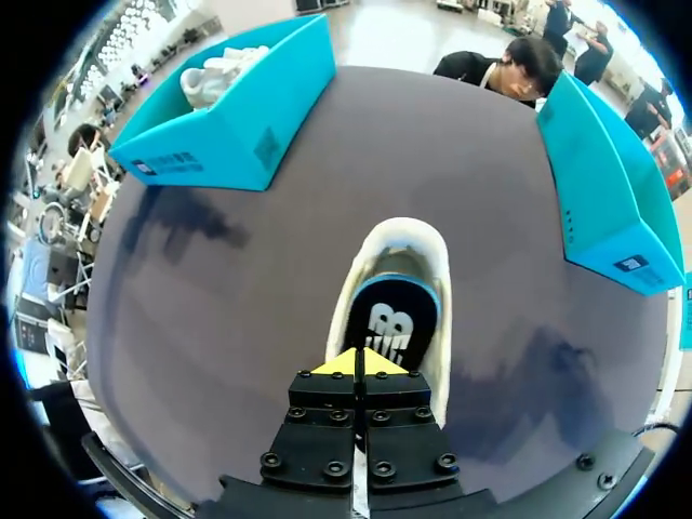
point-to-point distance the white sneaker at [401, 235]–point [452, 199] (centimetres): 16.8
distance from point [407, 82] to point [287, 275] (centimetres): 38.2
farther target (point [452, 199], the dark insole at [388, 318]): point [452, 199]
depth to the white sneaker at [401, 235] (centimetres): 11.4
